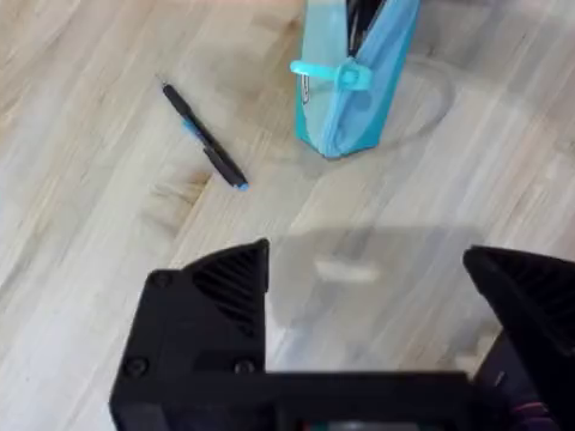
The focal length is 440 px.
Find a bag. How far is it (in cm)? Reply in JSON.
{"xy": [358, 30], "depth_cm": 32.3}
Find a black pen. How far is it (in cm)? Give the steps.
Position in the image: (215, 151)
Opposite edges: (162, 86), (245, 190)
Apparent size = sqrt((245 - 162)^2 + (190 - 86)^2) = 133 px
Real size ≈ 13.4 cm
Depth = focal length * real size / apparent size = 440 * 13.4 / 133 = 44.3 cm
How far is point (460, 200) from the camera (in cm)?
38.0
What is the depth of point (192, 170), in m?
0.427
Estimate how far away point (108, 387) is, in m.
0.421
